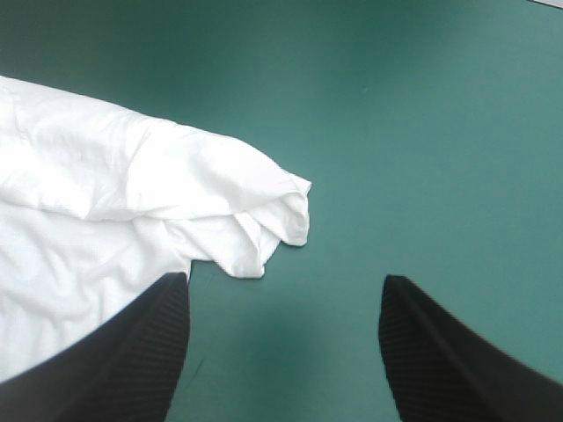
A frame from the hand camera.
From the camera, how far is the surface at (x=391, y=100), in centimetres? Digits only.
38.6
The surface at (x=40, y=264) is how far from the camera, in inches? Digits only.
13.2
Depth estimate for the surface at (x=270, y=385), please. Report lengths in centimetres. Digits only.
32.1
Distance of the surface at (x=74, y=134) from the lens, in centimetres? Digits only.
36.4
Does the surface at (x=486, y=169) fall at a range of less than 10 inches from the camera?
no
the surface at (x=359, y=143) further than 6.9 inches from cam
yes
